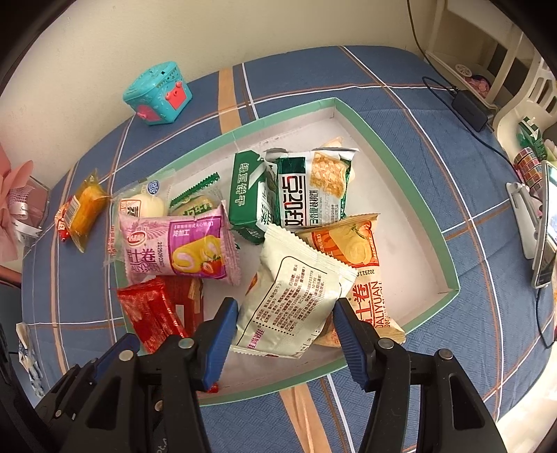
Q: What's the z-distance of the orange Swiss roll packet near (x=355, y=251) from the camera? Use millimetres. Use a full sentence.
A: The distance from the camera to the orange Swiss roll packet near (x=355, y=251) is 136 mm.
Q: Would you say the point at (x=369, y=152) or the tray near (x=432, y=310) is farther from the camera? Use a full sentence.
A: Depth comparison of the point at (x=369, y=152) and the tray near (x=432, y=310): the farther is the point at (x=369, y=152).
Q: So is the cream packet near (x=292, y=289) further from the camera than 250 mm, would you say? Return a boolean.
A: false
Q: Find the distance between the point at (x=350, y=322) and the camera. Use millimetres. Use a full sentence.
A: The point at (x=350, y=322) lies at roughly 92 mm from the camera.
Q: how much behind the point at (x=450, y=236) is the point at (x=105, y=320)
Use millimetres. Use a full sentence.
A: From the viewpoint, the point at (x=105, y=320) is farther than the point at (x=450, y=236) by approximately 27 mm.
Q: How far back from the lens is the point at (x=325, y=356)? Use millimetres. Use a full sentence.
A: The point at (x=325, y=356) is at a depth of 155 mm.
